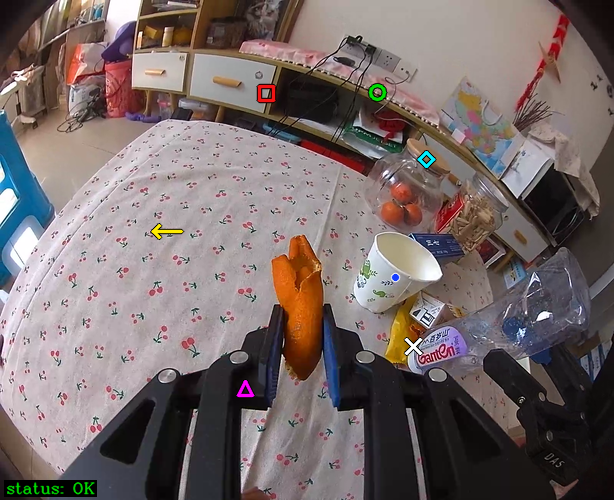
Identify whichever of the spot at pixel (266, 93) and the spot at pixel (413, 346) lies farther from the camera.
the spot at pixel (266, 93)

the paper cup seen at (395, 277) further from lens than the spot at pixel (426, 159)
no

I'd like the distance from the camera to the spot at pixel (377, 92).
64.6 centimeters

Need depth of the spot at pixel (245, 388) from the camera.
6.7 centimeters

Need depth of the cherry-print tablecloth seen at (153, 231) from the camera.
23.2 centimeters

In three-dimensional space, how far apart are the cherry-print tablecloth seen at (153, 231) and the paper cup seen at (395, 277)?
26.2 centimeters

